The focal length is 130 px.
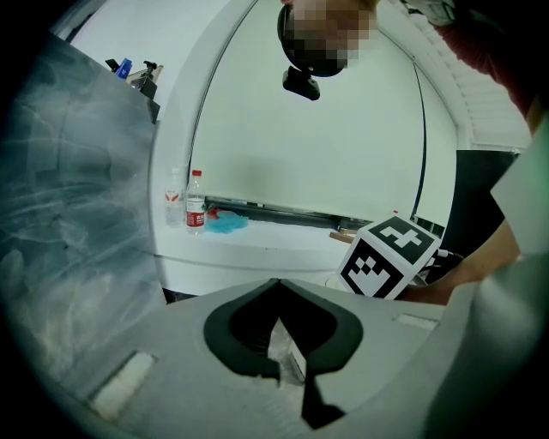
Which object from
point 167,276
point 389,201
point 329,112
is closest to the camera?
point 167,276

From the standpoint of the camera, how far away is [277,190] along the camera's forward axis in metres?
0.609

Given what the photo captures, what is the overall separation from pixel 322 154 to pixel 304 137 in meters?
0.127

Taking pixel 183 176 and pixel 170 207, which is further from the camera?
pixel 183 176

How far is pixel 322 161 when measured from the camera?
602 millimetres

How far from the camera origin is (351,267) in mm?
118

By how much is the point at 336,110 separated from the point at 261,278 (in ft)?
2.937

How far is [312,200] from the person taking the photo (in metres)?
0.653

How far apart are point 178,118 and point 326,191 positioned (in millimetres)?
733

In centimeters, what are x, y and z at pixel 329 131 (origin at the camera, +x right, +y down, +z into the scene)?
(27.5, -43.7, 56.0)

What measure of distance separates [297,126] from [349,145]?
30.9 centimetres

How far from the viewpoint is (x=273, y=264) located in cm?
47.3

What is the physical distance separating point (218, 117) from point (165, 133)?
0.256 meters

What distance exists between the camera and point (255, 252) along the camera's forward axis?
44.7cm

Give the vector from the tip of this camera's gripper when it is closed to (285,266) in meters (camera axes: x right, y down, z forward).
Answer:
(0.029, 0.138, 0.374)

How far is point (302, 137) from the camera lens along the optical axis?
0.553 meters

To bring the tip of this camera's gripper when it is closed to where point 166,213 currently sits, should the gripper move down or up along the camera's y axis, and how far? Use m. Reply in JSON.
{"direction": "up", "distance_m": 0.069}

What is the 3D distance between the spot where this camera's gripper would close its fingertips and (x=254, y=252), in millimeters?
354

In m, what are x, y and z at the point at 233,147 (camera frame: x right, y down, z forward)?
(-0.187, -0.310, 0.521)

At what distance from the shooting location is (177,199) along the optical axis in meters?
0.406

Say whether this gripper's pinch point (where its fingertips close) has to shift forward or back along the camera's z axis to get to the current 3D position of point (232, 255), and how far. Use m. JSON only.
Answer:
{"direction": "forward", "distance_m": 0.328}

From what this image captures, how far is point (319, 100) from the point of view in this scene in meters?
0.503

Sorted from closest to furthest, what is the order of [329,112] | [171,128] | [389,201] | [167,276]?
[171,128]
[167,276]
[329,112]
[389,201]

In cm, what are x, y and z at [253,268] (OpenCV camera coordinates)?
(-8.5, 19.6, 46.8)

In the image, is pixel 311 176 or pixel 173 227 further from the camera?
pixel 311 176

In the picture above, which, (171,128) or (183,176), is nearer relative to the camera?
(171,128)

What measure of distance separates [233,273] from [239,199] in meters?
0.326
